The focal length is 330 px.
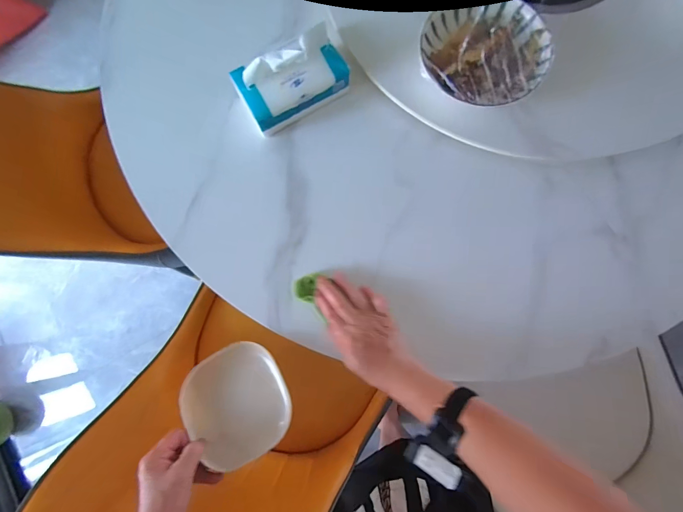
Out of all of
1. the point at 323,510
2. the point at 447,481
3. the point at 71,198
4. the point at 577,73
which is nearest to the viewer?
the point at 447,481

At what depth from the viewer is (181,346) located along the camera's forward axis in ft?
2.449

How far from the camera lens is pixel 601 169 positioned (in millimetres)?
506

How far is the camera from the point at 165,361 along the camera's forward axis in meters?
0.710

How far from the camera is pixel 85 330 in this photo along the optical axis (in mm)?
1344

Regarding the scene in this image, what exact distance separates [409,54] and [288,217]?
0.312m

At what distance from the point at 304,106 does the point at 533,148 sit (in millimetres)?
354

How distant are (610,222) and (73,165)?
3.775ft

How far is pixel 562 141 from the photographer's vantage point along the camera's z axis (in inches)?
20.13

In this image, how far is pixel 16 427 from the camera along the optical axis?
4.192ft

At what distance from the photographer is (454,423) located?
357mm

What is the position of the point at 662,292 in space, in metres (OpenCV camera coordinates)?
(0.464, 0.053, 0.483)

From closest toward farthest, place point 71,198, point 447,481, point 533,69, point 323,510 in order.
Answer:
point 447,481, point 533,69, point 323,510, point 71,198

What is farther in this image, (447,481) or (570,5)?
(570,5)

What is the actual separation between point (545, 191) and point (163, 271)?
1.272 meters

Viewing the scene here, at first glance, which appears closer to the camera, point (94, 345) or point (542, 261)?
point (542, 261)

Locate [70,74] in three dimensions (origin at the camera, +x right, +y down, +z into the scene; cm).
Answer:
(-106.6, -71.4, 131.5)

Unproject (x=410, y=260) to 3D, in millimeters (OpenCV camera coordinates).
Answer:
(103, 7, 502)

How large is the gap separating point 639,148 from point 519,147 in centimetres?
18.2

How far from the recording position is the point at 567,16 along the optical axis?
0.550 m

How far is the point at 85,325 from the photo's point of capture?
1.340m

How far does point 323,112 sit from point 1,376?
5.460ft

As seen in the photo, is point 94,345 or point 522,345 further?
point 94,345
